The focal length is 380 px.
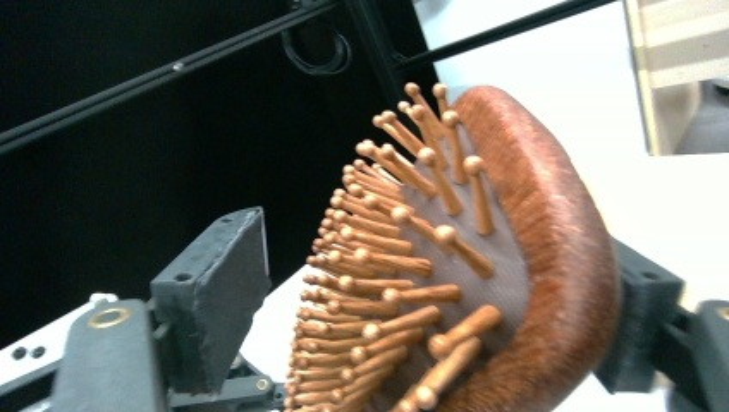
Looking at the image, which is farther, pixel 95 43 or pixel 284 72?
pixel 284 72

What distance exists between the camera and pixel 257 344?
41.5cm

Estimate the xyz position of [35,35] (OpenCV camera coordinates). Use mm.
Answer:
(-854, -444, 968)

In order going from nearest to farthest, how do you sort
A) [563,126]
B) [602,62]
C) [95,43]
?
[95,43] → [602,62] → [563,126]

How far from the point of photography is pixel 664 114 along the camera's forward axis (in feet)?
4.213

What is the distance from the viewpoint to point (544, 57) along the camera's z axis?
4.318 ft

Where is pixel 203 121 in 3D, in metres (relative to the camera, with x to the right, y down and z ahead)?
(-0.523, -0.277, 1.218)

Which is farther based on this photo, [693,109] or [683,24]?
[693,109]

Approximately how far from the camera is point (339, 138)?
1505 mm

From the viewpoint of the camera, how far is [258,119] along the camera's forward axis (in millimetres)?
1324

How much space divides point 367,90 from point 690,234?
53.82 inches

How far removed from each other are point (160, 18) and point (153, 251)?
718 mm

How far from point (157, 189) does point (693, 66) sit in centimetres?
165.6

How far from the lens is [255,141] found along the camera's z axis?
132.7 centimetres

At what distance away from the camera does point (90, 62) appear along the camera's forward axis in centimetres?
103.1

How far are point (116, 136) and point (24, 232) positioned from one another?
0.346 meters

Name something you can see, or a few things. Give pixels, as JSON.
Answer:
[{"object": "hairbrush", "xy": [516, 258]}]

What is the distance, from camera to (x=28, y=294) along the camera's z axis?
1.026m
